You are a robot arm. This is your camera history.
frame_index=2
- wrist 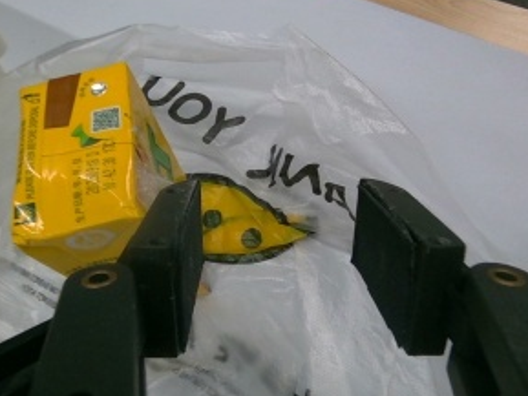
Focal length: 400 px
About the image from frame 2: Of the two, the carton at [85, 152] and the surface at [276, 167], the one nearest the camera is the carton at [85, 152].
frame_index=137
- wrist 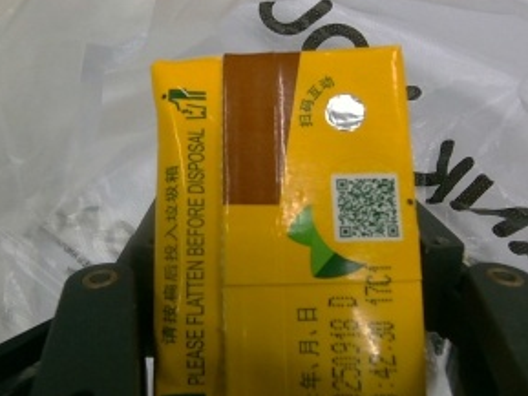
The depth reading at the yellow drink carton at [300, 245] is 5 cm.
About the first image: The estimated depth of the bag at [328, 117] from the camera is 20 cm.
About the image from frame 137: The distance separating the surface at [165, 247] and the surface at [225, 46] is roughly 14 cm.
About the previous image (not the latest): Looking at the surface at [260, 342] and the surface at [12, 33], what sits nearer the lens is the surface at [260, 342].
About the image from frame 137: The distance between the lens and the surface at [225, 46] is 17 cm.
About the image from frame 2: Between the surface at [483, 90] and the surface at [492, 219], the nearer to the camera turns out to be the surface at [492, 219].
